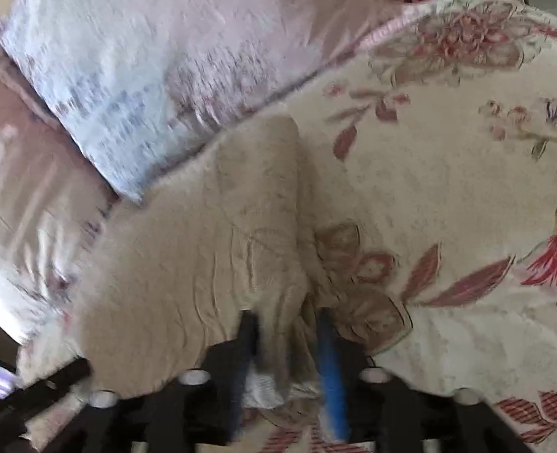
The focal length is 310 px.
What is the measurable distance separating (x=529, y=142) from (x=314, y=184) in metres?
0.148

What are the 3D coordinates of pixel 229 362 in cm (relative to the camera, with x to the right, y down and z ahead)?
(-1.5, 4.2, 8.7)

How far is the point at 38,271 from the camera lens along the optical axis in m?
0.384

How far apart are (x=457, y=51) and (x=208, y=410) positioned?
303 millimetres

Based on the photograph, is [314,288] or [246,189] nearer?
[314,288]

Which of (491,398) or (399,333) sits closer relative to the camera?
(491,398)

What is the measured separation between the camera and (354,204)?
18.1 cm

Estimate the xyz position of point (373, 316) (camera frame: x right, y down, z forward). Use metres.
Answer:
(0.045, 0.042, 0.135)

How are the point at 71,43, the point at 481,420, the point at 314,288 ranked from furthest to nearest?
the point at 71,43
the point at 314,288
the point at 481,420

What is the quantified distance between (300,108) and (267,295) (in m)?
0.212

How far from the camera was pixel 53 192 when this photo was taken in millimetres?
351

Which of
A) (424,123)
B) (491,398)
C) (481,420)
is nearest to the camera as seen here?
(481,420)

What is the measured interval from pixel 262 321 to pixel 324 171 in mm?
124

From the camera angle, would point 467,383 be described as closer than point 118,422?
No

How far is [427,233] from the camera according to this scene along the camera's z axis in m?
0.141

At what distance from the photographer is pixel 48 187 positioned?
1.137 feet

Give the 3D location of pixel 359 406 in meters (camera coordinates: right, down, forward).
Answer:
(0.021, 0.047, 0.069)

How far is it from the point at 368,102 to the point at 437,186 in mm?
113

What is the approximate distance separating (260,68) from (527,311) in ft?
1.006

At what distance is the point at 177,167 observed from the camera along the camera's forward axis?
1.212 ft

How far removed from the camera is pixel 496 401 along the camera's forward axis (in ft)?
0.268

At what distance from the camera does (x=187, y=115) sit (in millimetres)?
321

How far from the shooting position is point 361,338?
0.132m
